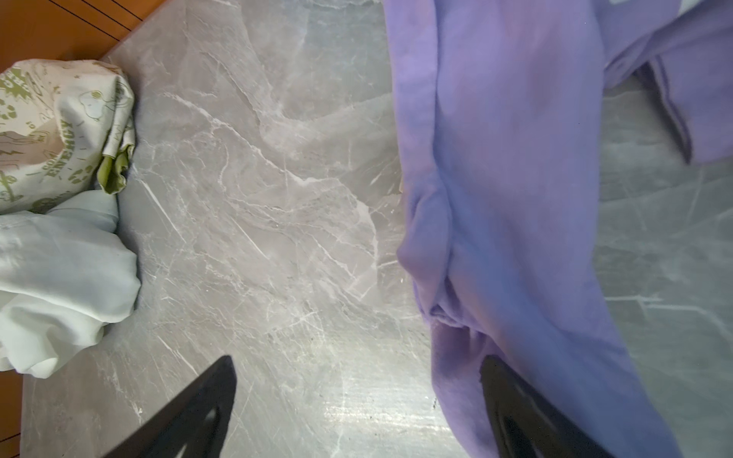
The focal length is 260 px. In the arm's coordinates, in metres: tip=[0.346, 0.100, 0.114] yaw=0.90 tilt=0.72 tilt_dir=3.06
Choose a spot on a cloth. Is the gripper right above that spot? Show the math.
Cloth: at (70, 283)
Where the gripper would land: (416, 311)
Offset right in the image ≈ -0.367 m
Offset up in the image ≈ 0.010 m
Image right, in the arm's axes = (cos(yaw), sin(yaw)) = (cos(0.90), sin(0.90)) = (0.622, 0.783)
Image up, in the arm's axes = (-sin(yaw), cos(yaw)) = (-0.783, 0.622)
Move = offset right × image right + offset up × image up = -0.367 × (0.622, 0.783) + 0.010 × (-0.783, 0.622) = (-0.236, -0.281) m
New position = tip + move = (0.346, 0.100) + (-0.236, -0.281) = (0.110, -0.181) m
Distance to move = √((-0.236)² + (-0.281)²) = 0.367 m
Lined up (within 0.02 m)? 0.367 ≥ 0.02, so no
